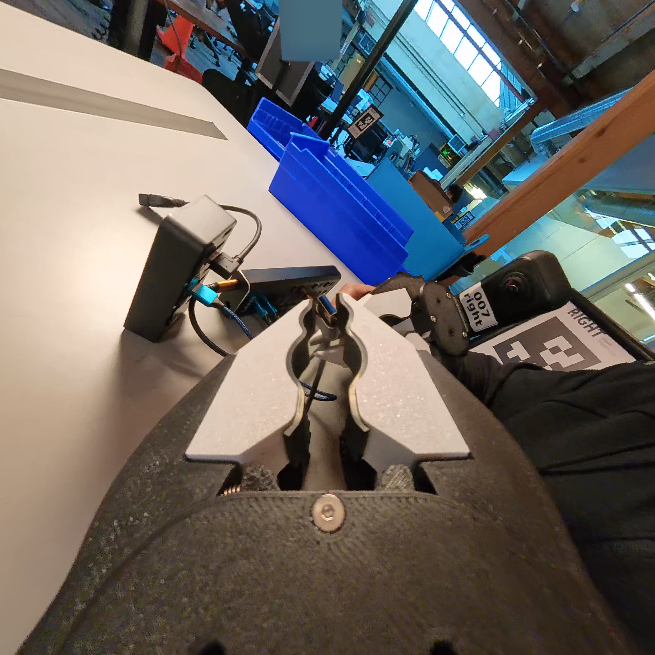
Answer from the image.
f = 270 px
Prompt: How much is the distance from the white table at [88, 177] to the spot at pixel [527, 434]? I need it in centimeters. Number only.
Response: 53.2

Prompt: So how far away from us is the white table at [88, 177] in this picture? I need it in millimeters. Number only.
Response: 264

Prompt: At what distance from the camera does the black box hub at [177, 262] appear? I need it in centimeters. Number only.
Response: 15.7

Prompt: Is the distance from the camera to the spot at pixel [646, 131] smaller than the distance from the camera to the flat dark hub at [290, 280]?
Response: no

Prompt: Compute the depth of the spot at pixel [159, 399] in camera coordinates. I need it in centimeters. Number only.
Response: 19.1

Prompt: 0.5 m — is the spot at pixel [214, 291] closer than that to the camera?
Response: yes

